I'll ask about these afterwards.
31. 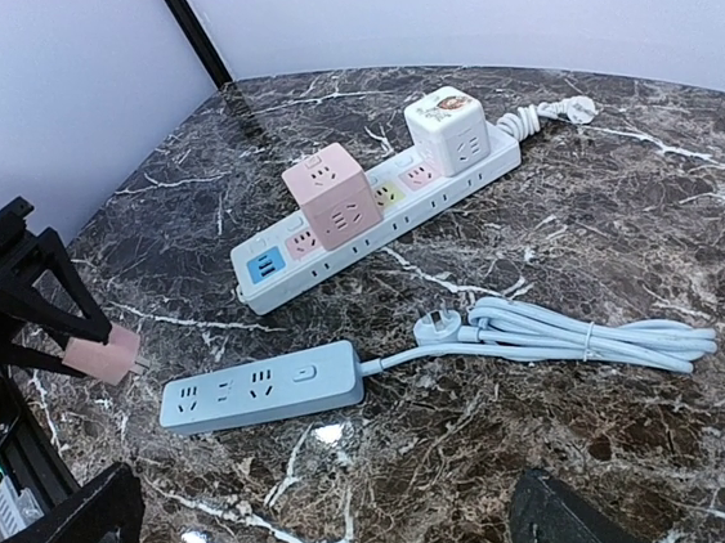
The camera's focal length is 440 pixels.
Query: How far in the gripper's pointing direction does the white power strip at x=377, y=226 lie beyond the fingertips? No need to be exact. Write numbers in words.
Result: thirty-one centimetres
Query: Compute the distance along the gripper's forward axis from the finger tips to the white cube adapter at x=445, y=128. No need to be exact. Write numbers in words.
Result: thirty centimetres
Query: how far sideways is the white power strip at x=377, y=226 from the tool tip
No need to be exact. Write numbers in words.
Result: right: four centimetres
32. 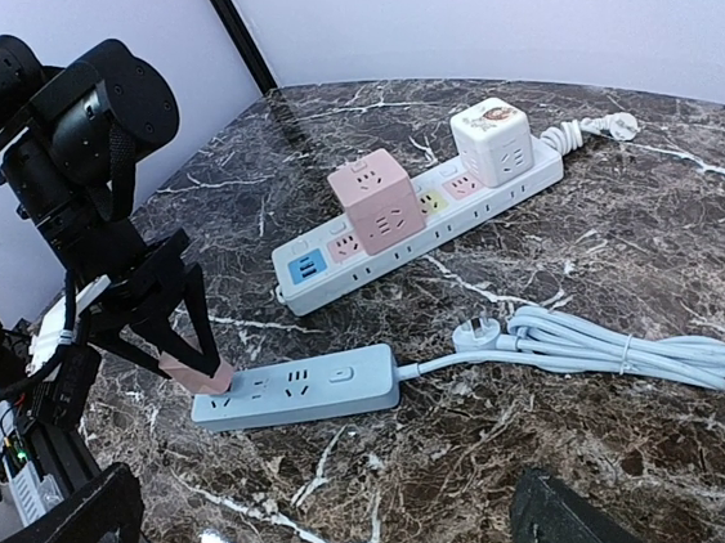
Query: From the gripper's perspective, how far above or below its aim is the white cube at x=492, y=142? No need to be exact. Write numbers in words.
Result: up: four centimetres
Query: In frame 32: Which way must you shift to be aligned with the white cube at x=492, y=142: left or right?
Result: right
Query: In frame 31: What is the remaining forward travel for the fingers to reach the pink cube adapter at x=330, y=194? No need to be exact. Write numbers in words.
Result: twenty-eight centimetres
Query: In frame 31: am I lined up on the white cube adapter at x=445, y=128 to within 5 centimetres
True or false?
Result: false
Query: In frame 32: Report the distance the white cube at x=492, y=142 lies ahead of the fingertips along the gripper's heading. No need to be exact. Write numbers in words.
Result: thirty centimetres
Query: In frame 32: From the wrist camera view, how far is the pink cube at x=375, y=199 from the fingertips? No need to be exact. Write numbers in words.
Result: twenty-eight centimetres
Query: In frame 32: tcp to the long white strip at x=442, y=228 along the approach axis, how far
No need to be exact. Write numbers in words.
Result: thirty-one centimetres
